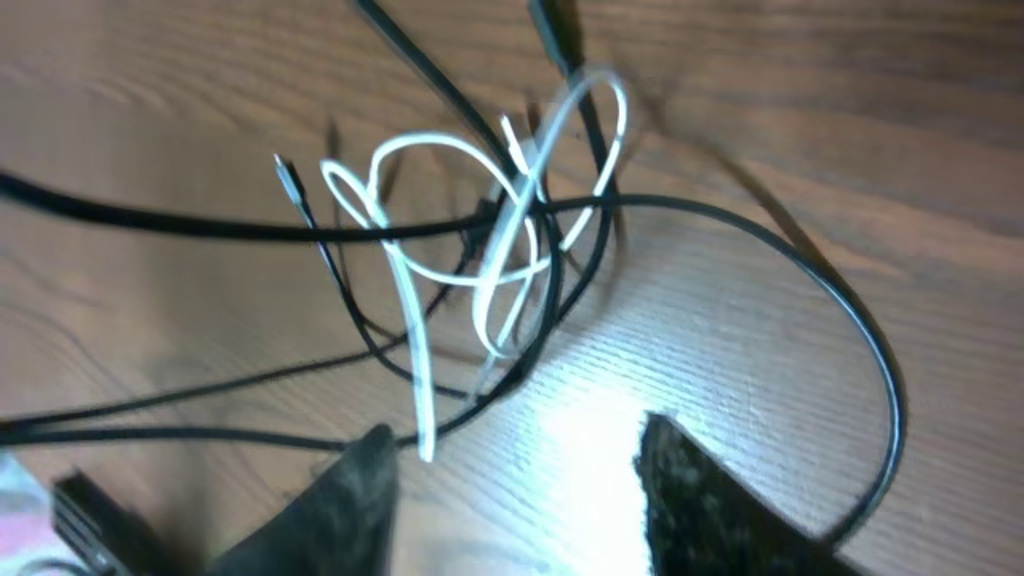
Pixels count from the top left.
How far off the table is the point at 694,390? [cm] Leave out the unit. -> 0.0
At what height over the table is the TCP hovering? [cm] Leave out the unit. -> 14.5
